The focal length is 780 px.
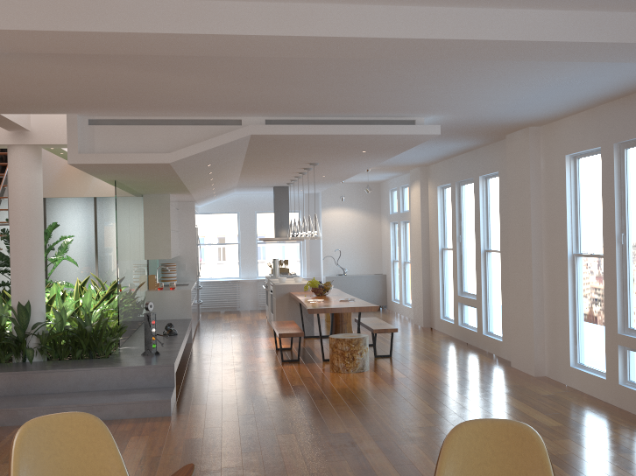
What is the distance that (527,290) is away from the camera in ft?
27.6

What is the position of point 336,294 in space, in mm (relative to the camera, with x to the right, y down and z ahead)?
(283, 841, 11560)

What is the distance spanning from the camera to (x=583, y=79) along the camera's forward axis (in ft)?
18.8

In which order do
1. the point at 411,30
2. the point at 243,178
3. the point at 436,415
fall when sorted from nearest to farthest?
the point at 411,30, the point at 436,415, the point at 243,178

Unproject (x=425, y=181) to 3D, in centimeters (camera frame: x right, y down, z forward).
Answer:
(181, -95, 1299)

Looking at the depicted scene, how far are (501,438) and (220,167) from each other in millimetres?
6511

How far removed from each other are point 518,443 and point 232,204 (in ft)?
46.1

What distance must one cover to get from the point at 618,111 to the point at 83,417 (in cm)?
506

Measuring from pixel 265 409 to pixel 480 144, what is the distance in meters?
4.68

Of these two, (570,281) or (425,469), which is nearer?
(425,469)

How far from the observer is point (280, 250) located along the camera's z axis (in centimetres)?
1726

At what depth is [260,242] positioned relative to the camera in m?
17.2

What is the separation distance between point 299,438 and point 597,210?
3572 millimetres

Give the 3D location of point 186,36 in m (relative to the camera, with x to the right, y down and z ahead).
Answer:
(-0.68, -1.04, 4.06)

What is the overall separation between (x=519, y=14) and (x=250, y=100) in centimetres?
275

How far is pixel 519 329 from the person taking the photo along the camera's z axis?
8677 mm

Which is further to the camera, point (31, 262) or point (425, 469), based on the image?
point (31, 262)

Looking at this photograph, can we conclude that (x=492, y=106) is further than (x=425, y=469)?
Yes

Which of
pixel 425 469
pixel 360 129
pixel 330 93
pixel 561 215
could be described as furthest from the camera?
pixel 561 215

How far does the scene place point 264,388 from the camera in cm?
811

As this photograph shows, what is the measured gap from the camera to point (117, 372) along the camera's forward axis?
24.7 feet

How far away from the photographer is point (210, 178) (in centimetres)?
1048

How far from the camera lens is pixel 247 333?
1284 cm
